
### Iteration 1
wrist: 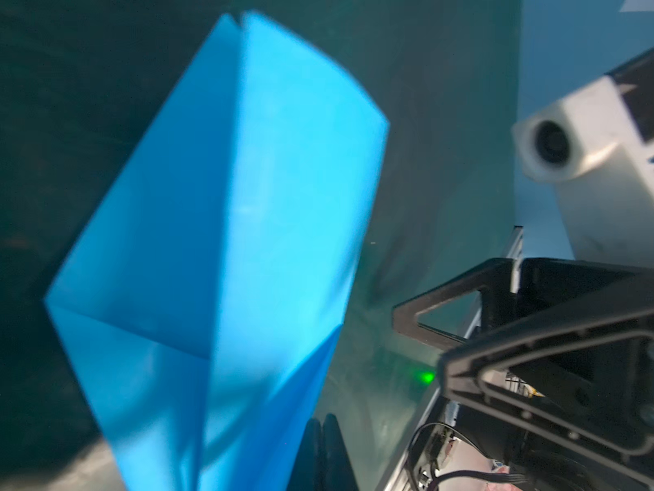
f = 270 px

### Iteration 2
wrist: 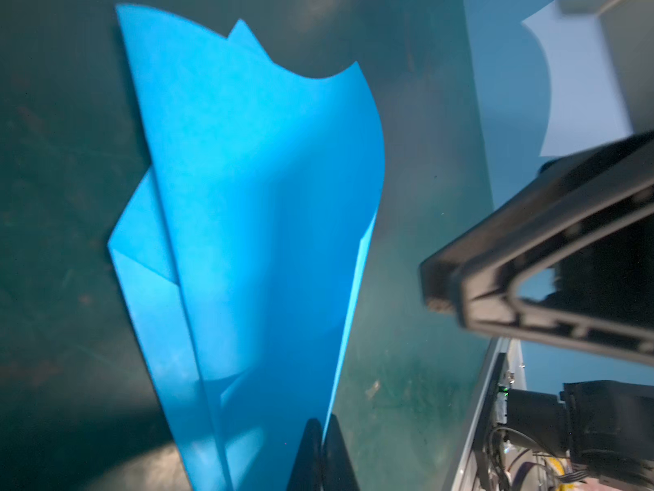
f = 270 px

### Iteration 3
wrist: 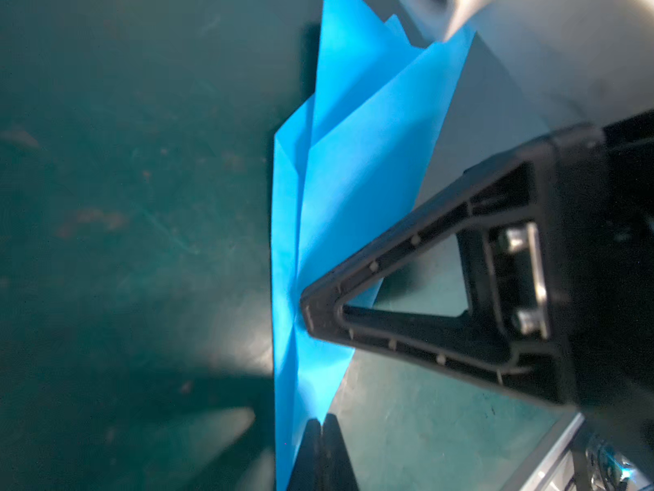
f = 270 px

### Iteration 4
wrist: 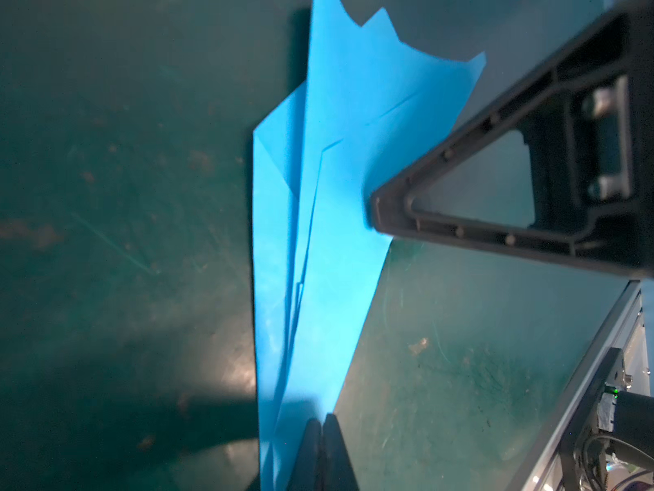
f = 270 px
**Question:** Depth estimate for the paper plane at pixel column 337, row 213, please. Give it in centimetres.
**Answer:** 10.6 cm

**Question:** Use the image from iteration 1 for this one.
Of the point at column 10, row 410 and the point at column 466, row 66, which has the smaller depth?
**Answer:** the point at column 10, row 410

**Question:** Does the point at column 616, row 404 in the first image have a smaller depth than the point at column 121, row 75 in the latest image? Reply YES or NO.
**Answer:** NO

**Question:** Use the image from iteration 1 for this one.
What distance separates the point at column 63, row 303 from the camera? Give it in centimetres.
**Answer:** 7.2 cm

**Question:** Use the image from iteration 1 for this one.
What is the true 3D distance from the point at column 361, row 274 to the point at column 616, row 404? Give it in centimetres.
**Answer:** 11.5 cm

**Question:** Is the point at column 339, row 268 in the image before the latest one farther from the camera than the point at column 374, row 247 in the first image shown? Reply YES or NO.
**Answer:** NO

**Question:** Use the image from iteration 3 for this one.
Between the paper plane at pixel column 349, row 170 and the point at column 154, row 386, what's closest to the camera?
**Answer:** the point at column 154, row 386

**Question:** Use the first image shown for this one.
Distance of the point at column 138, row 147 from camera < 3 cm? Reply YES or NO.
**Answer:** NO

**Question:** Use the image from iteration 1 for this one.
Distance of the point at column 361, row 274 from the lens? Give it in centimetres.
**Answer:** 16.8 cm

